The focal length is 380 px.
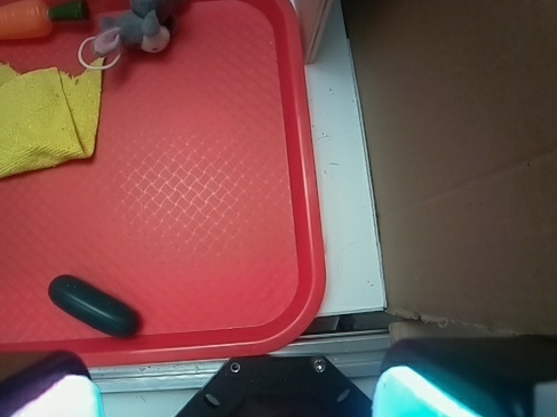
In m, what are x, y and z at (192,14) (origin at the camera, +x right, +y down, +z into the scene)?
(-0.071, -0.166, 0.320)

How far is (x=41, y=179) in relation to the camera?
0.284 meters

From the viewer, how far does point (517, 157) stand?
0.170m

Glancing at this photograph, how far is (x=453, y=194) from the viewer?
0.217 metres

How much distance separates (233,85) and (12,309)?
0.839 ft

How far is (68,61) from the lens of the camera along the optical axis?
0.989ft

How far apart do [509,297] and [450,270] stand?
1.80 inches

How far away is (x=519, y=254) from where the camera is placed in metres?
0.173

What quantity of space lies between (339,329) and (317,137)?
15.4cm

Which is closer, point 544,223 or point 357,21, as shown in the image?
point 544,223

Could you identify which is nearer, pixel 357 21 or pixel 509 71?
pixel 509 71

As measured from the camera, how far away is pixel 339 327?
0.297 meters

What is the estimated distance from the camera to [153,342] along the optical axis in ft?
0.879

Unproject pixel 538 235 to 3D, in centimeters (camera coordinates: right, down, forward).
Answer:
(10.7, 1.1, 16.2)

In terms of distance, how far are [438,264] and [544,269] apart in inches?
3.02

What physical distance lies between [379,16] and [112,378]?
33.0cm

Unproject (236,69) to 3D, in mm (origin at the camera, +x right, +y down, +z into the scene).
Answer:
(-34, -115, 316)

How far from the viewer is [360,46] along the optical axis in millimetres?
310

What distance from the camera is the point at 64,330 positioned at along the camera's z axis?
0.268 meters

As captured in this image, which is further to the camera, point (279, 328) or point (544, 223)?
point (279, 328)

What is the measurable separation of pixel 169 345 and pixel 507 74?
25.6 centimetres
